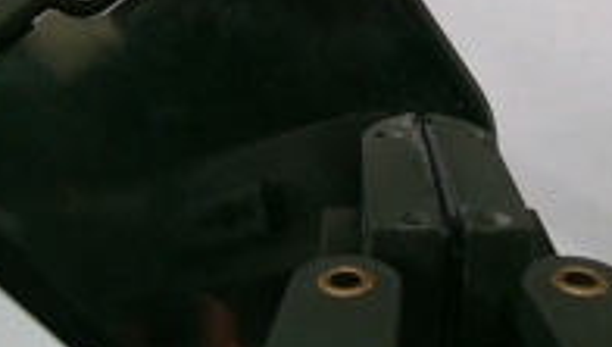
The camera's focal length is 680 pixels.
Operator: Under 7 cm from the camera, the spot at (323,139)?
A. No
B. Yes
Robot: A.
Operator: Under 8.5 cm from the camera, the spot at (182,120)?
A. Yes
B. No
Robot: B.
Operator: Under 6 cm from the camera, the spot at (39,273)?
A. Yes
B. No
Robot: B.
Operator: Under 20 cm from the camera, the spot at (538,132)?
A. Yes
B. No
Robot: B.
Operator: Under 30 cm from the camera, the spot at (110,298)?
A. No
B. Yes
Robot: B.
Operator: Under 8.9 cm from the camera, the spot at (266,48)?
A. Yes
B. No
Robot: B.
